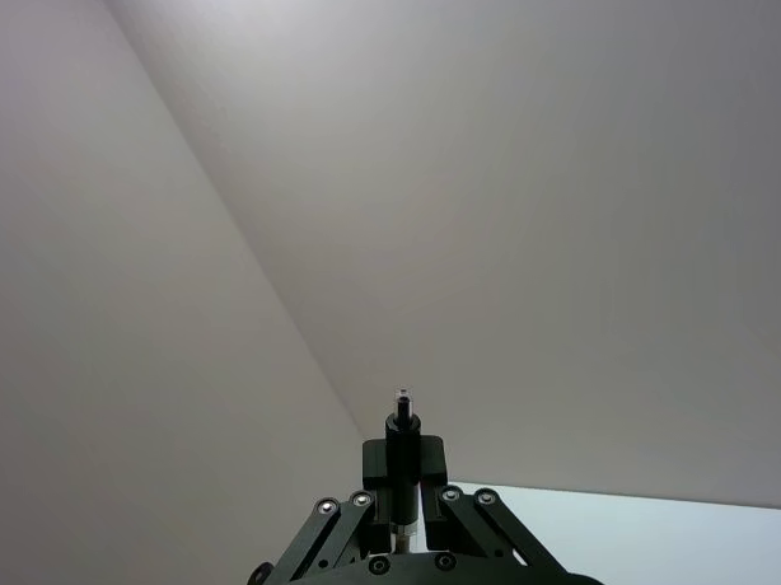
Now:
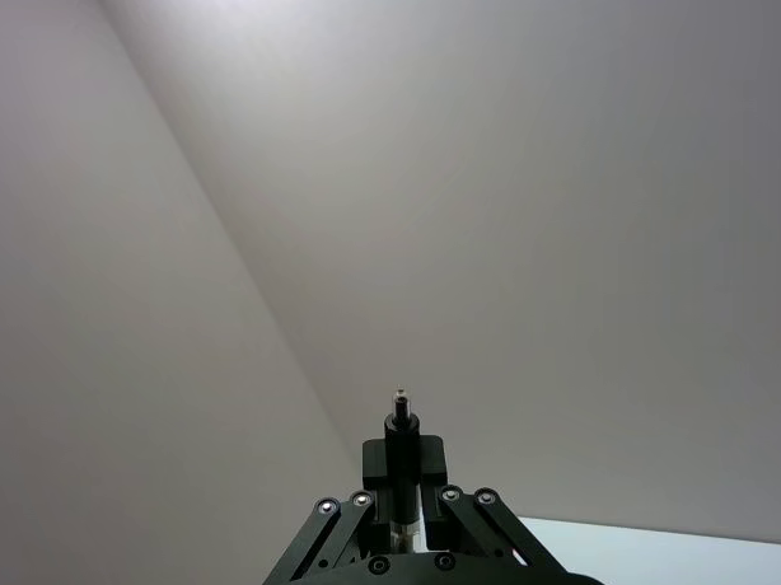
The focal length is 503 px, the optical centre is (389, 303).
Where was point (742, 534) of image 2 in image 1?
[745, 502]
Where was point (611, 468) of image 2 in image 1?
[612, 438]
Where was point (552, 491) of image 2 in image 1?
[553, 462]
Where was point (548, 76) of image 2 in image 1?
[547, 27]
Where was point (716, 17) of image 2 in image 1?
out of view
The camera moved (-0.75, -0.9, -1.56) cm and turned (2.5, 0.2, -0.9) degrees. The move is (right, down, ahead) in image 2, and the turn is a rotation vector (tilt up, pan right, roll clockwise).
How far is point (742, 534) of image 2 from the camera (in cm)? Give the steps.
Match in image 1: (745, 502)
Lens distortion: small
With the camera's turn undone = (745, 502) rotated by (-2.5, -0.2, 0.9) degrees = (746, 533)
Shift in x = 746 − 742 = 4 px, too small to triangulate
Estimated depth ≈ 47.5 cm
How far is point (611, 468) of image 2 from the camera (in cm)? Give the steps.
Match in image 1: (612, 438)
Lens distortion: small
With the camera's turn undone = (612, 438) rotated by (-2.5, -0.2, 0.9) degrees = (610, 465)
Shift in y = 465 − 468 = -3 px, too small to triangulate
Estimated depth ≈ 55.0 cm
